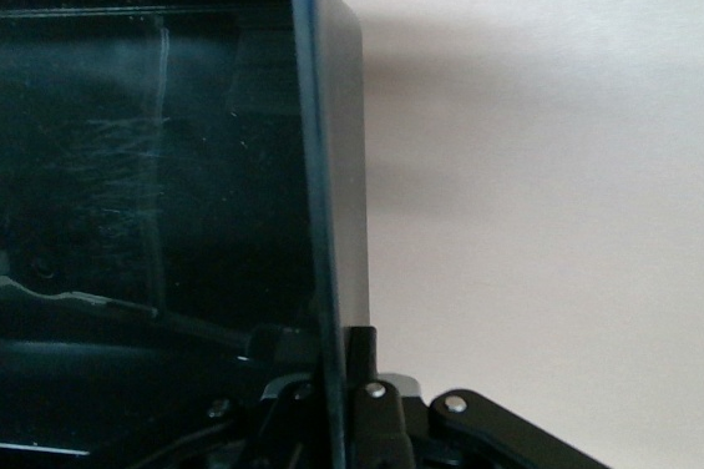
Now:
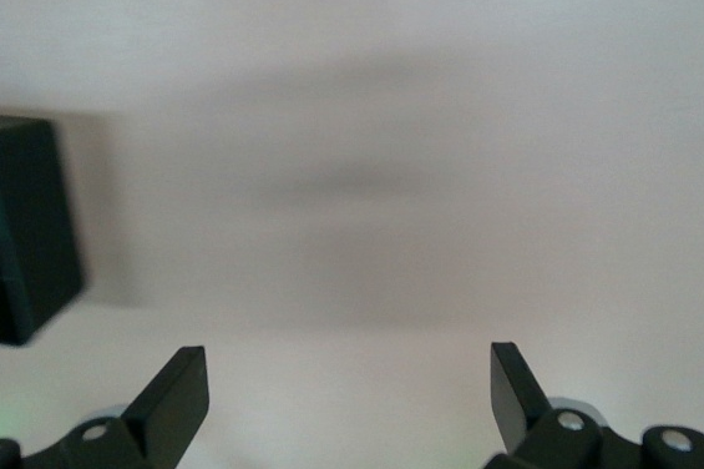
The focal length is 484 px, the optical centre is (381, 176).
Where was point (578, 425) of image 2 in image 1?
on the gripper
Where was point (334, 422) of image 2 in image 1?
out of view
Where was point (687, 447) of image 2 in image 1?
on the gripper
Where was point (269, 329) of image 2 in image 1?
out of view
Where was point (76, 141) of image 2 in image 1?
out of view
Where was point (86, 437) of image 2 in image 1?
on the gripper
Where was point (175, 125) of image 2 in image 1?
out of view
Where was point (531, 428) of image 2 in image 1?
on the gripper
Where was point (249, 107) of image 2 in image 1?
out of view
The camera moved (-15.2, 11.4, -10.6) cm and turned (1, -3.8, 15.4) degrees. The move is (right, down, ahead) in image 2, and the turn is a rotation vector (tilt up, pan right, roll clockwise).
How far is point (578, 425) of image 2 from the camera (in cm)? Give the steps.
Same point in image 1: it moves with the camera, so can't triangulate
Estimated depth ≈ 10.2 cm
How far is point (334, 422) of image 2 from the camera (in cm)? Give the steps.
Same point in image 1: out of view, so can't triangulate
Estimated depth ≈ 61.5 cm
